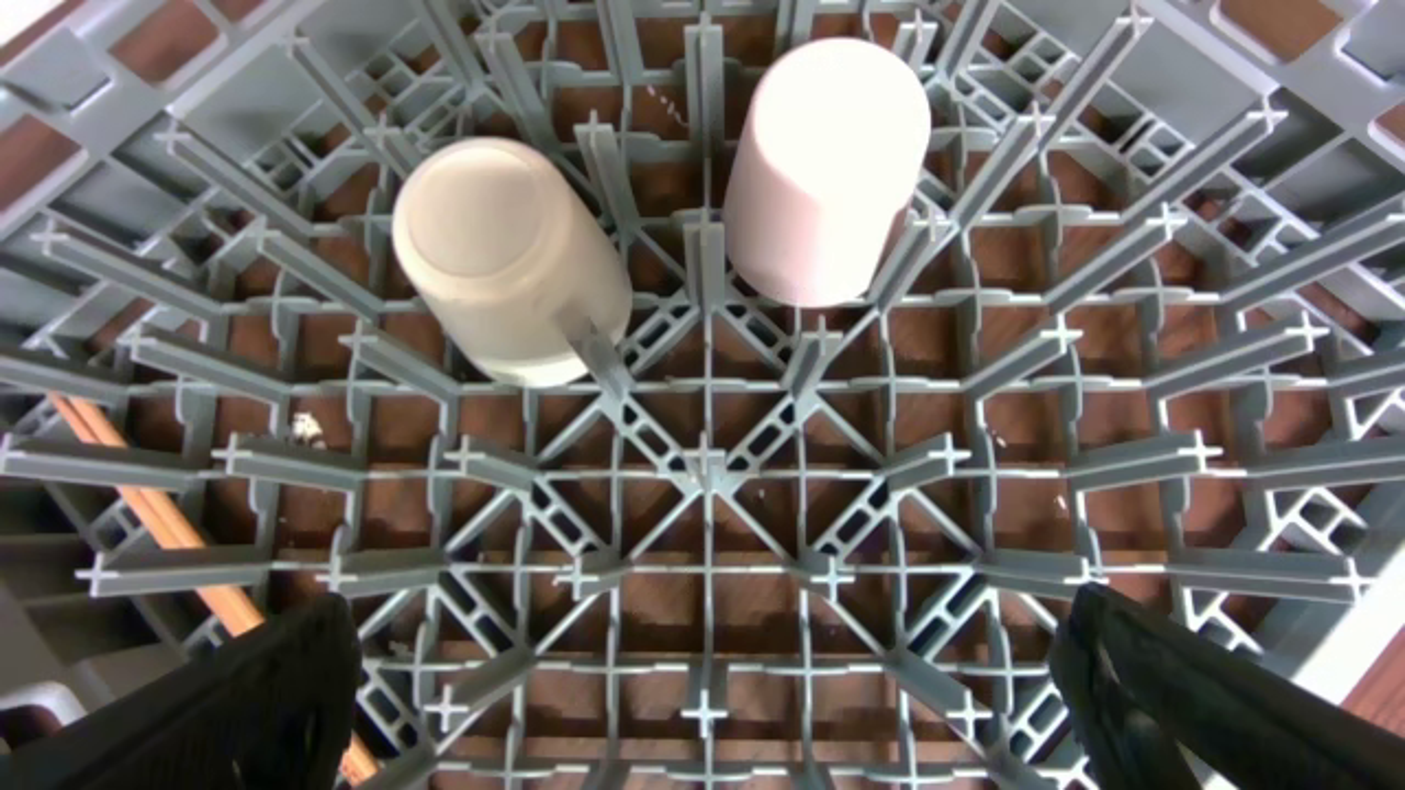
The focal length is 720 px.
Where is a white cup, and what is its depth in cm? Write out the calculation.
Pixel: (826, 167)
Edge pixels: (738, 147), (909, 196)
Apparent size = sqrt((909 - 738)^2 + (196 - 147)^2) = 178 px
True size: about 5.7 cm
Distance = focal length * true size / apparent size = 720 * 5.7 / 178 = 23.1 cm
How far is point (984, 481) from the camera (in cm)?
28.7
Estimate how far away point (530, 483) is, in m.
0.289
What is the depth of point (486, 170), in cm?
22.4
